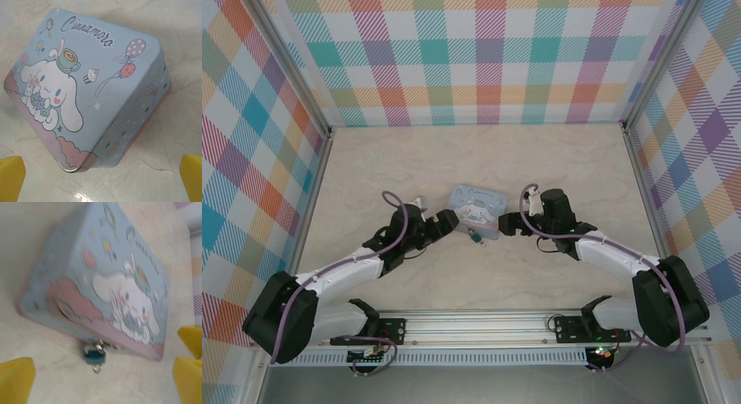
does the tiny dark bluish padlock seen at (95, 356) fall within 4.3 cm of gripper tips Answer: nope
